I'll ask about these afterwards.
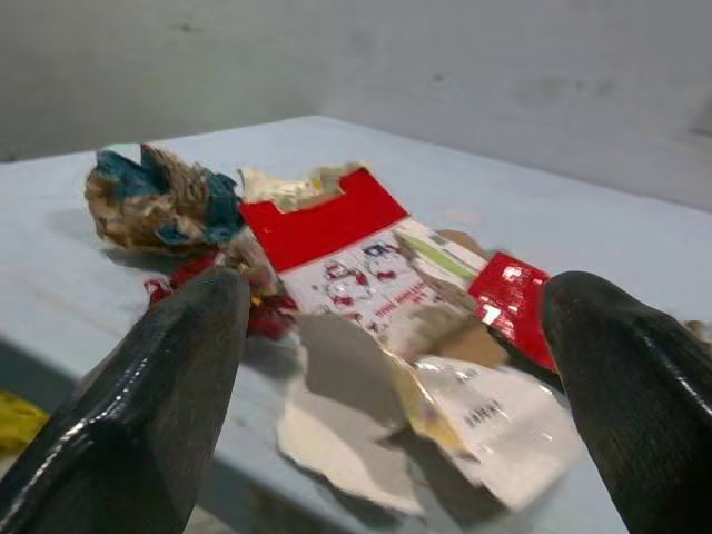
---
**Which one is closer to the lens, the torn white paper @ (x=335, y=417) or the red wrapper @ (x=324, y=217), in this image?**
torn white paper

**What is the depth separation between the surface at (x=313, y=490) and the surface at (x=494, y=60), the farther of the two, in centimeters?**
65.2

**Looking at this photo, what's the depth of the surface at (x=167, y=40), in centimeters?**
96.2

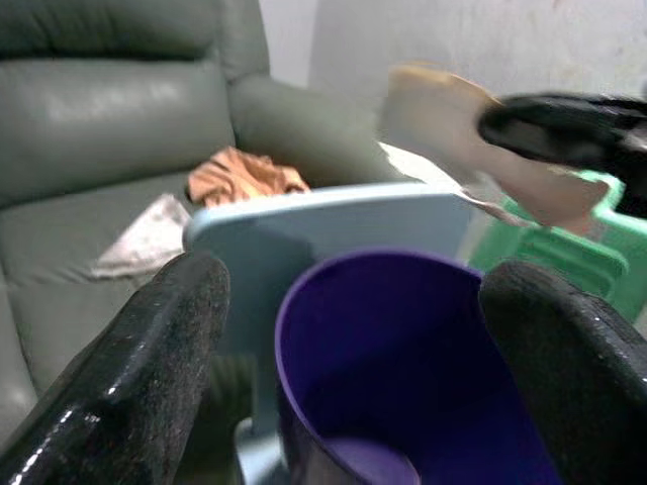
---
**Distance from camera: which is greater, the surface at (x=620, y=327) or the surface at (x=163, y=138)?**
surface at (x=163, y=138)

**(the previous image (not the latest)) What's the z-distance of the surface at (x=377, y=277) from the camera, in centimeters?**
28.2

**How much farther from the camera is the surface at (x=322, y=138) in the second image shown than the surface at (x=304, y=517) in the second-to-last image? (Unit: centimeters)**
69.8

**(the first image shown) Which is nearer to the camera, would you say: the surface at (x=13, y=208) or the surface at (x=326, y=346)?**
surface at (x=326, y=346)

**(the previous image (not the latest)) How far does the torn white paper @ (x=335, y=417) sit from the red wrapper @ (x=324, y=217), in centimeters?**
14.3

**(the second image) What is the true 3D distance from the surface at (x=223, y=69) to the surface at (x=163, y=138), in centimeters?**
25.6

